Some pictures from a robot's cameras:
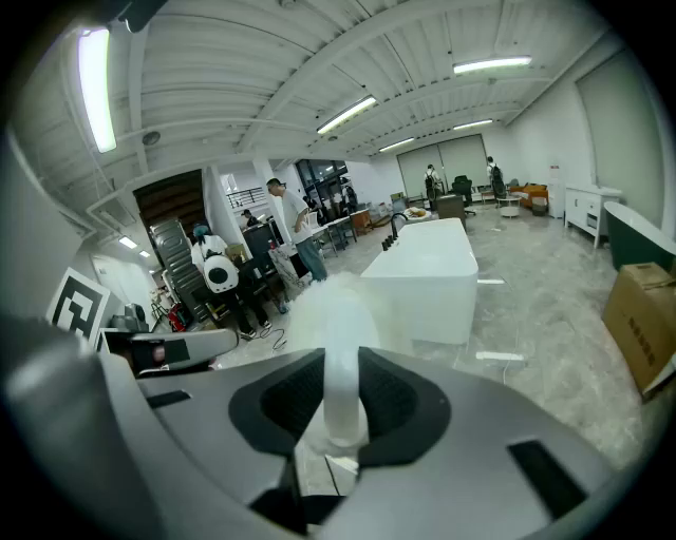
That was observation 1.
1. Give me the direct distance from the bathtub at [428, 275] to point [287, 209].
about 197 centimeters
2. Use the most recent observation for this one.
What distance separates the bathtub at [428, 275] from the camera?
about 85 centimeters
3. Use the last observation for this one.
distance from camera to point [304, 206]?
about 202 centimeters
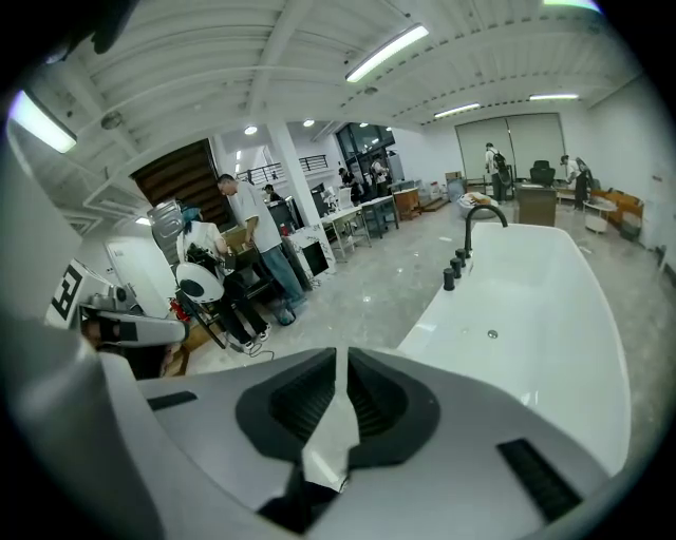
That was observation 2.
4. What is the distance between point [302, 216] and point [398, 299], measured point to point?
about 197 centimeters
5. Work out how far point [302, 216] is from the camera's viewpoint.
about 251 centimeters
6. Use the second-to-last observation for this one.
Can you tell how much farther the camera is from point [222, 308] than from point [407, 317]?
about 86 centimeters
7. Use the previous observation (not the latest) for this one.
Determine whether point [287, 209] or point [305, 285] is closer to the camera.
point [287, 209]
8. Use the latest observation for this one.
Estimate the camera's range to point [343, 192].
about 311 centimeters
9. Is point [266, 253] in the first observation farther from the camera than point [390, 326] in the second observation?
yes
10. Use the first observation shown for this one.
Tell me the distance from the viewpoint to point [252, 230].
about 283 centimeters
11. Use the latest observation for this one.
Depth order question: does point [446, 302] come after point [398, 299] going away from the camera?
no
